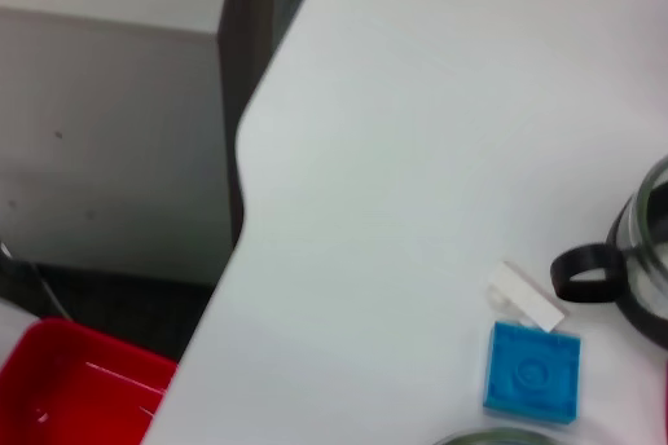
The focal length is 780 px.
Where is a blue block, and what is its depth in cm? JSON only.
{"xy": [532, 362], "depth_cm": 30.2}
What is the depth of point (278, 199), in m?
0.345
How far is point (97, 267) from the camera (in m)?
1.147
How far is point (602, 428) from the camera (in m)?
0.298
